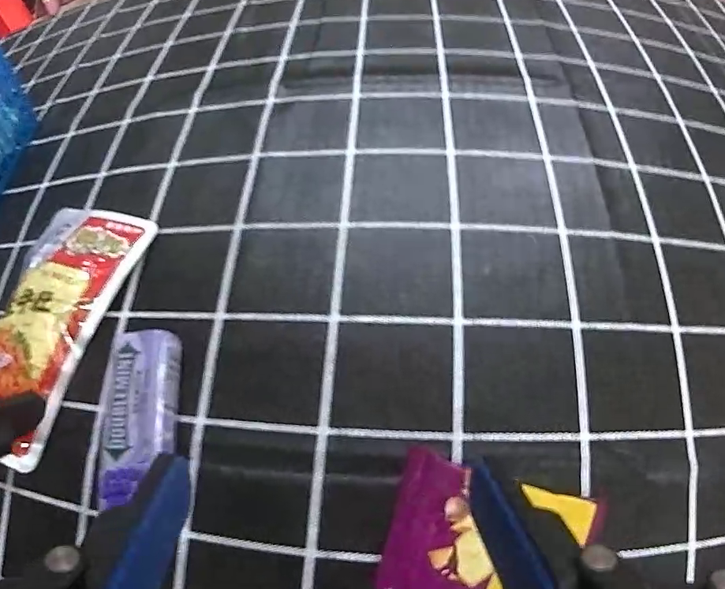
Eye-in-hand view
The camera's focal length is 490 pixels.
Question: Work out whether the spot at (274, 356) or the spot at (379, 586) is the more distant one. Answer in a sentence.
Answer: Of the spot at (274, 356) and the spot at (379, 586), the one sitting further away is the spot at (274, 356).

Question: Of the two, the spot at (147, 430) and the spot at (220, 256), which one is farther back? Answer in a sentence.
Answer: Given the spot at (147, 430) and the spot at (220, 256), the farther one from the lens is the spot at (220, 256).

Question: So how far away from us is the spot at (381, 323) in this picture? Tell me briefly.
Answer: The depth of the spot at (381, 323) is 19.3 cm.

